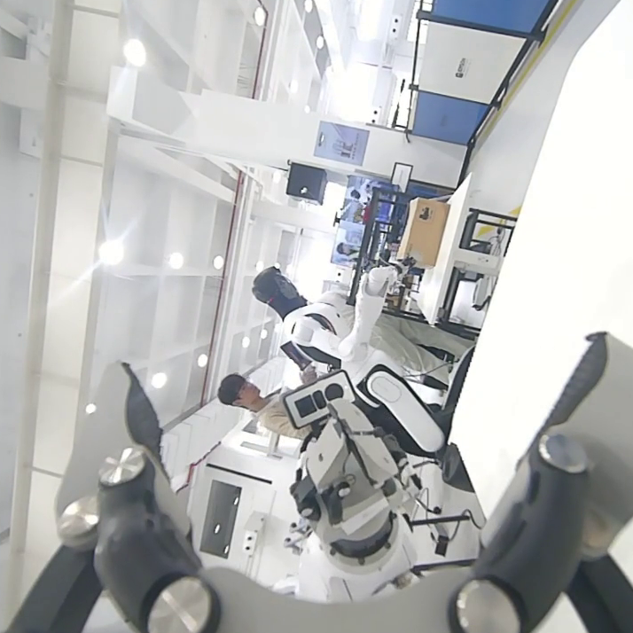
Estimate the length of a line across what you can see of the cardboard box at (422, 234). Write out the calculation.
Physical size ≈ 26.8 cm
Opposite edges: (415, 262), (431, 199)
Apparent size = sqrt((431 - 415)^2 + (262 - 199)^2) = 65 px
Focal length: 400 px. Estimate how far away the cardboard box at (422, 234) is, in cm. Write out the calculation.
Depth = focal length * physical size / apparent size = 400 * 26.8 / 65 = 164.9 cm
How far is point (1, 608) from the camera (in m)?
3.489
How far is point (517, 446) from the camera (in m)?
0.411
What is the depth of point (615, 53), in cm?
40.5
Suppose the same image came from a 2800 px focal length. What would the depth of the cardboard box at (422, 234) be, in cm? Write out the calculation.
Depth = focal length * physical size / apparent size = 2800 * 26.8 / 65 = 1154.5 cm
